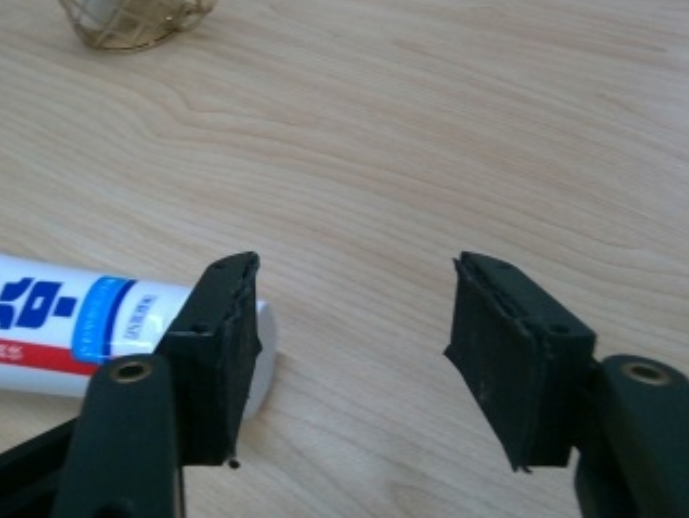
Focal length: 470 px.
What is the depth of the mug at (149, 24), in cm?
27.2
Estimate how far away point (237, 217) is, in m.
0.210
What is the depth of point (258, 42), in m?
0.288
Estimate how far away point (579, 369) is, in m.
0.071
